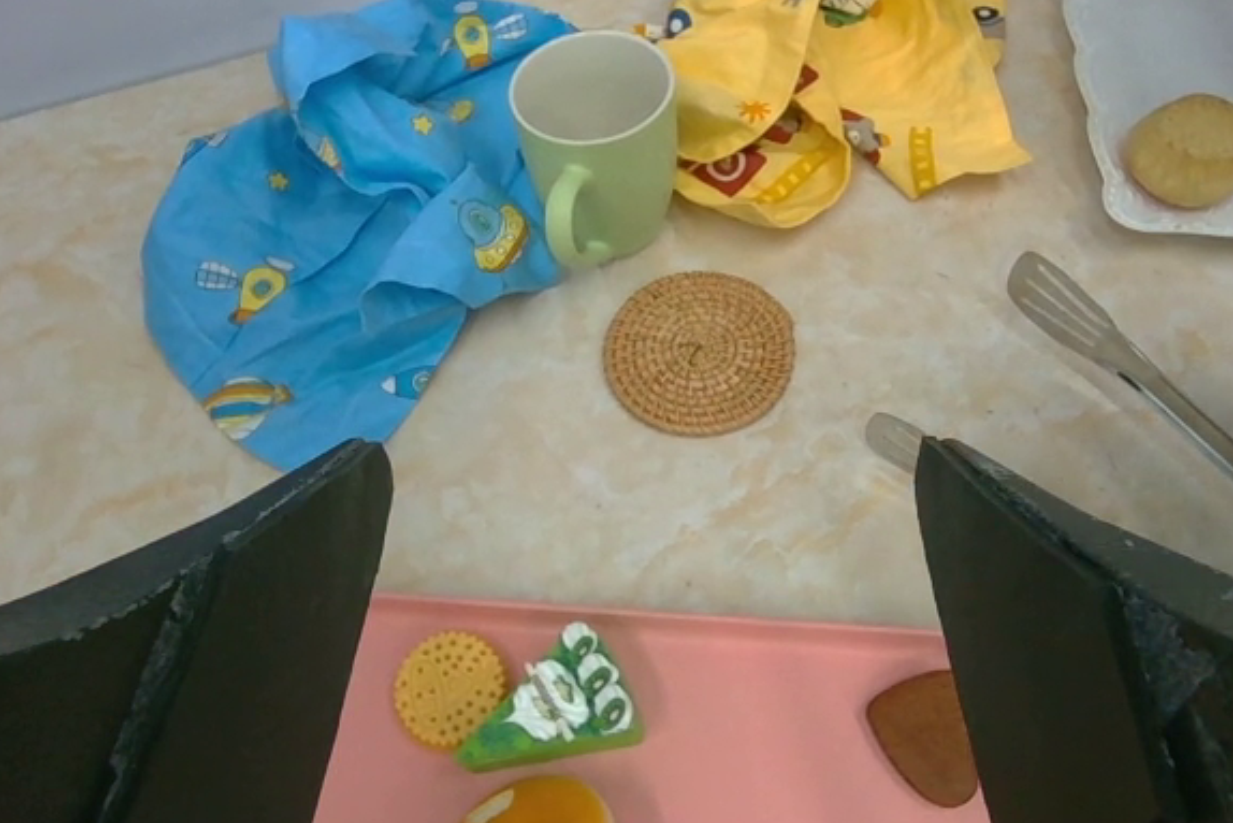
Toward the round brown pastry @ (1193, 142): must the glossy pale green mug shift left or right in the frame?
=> right
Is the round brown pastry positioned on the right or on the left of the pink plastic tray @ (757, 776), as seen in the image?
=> right
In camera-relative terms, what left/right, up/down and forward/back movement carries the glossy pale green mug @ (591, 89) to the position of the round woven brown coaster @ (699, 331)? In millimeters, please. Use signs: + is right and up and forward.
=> [+56, -127, -1]
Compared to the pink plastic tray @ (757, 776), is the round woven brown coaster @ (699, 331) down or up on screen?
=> up
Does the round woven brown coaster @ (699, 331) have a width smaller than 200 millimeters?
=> Yes
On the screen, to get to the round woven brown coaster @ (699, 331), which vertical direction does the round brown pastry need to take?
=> down
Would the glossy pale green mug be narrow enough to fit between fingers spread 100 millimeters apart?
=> Yes
